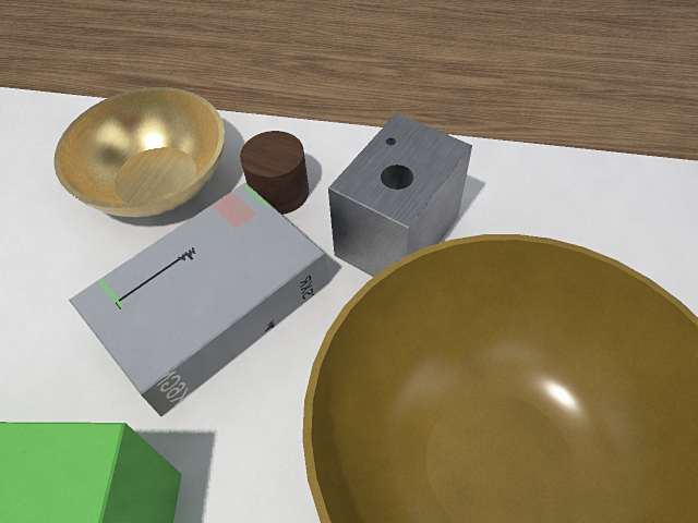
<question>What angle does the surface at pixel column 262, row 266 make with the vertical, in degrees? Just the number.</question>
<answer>90</answer>
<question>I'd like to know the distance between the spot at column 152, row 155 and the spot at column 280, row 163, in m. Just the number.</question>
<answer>0.097</answer>
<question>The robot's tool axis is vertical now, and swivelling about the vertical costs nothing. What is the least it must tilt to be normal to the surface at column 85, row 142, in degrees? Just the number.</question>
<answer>64</answer>
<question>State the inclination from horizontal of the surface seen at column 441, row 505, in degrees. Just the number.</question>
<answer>7</answer>
